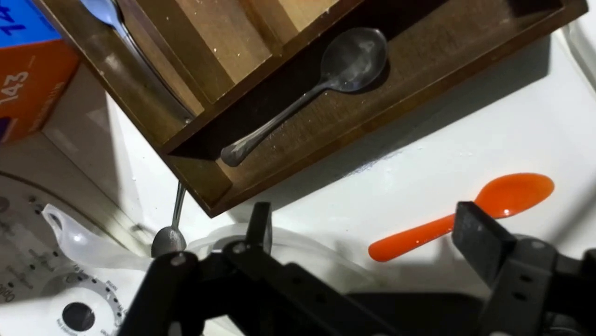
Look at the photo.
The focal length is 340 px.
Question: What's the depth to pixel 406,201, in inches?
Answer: 11.5 in

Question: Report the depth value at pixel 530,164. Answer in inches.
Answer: 9.8 in

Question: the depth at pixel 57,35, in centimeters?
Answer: 28.3 cm

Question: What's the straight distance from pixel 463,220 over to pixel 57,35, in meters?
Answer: 0.332 m

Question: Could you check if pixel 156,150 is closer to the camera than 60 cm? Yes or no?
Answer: yes

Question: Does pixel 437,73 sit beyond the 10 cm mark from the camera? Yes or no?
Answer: yes

